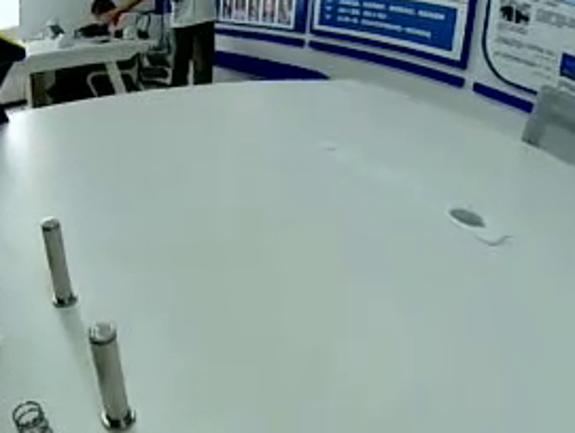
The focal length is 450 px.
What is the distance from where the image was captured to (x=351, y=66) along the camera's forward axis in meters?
2.741

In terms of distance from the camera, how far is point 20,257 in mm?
297

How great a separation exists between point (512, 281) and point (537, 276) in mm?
37

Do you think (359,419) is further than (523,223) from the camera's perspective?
No

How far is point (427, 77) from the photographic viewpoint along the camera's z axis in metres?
2.331

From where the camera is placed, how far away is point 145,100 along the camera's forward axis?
31.14 inches

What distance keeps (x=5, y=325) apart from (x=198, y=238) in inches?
6.43

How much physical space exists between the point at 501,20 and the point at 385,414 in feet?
7.369

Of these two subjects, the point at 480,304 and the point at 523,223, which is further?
the point at 523,223

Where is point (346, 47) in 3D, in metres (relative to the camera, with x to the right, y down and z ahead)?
(0.394, -1.089, 2.727)

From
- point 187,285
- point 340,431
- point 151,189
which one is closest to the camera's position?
point 340,431

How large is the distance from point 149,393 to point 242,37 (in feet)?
12.096

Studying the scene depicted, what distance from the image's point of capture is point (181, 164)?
0.496m

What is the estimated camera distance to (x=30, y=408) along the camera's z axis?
17.9cm

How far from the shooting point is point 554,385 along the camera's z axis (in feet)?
0.786

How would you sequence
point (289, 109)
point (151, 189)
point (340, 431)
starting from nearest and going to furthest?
point (340, 431)
point (151, 189)
point (289, 109)

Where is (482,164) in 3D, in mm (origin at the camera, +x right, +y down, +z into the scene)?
(310, -90, 664)

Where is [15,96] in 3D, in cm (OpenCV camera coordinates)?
(-265.4, -131.0, 379.9)

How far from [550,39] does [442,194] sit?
5.951 feet

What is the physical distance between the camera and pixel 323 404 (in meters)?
0.213

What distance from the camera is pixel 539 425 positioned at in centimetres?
20.9

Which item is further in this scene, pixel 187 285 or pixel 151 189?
pixel 151 189

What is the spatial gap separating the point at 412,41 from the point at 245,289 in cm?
242.1
